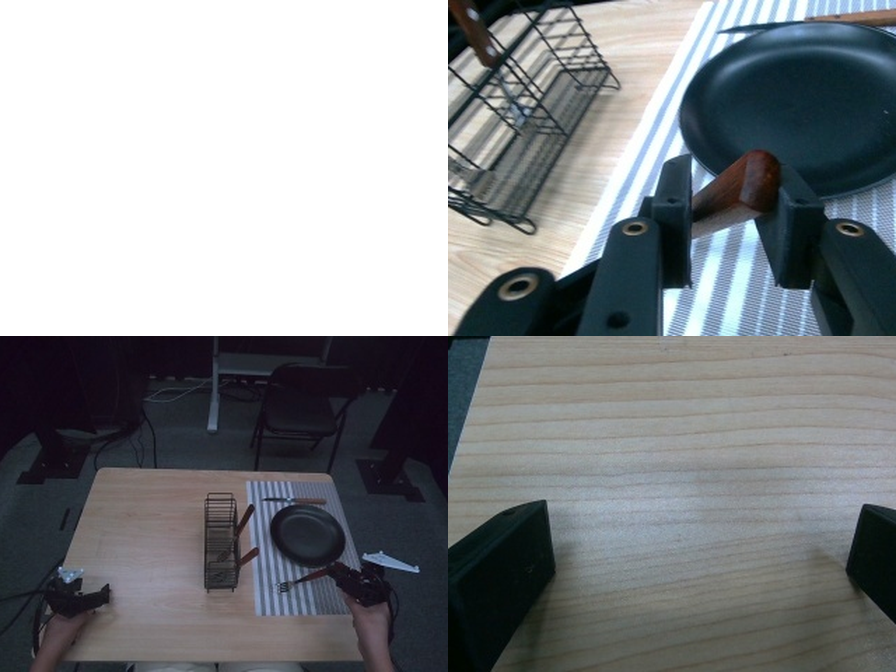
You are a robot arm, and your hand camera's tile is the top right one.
In this image, is the plate at (818, 98) over 40 centimeters away from the camera? Return a boolean.
False

Report the depth value at pixel (570, 147). Give it in centimetres.
35.6 centimeters

What is the distance between the camera and pixel (753, 70)? Give it in centimetres.
31.5 centimeters

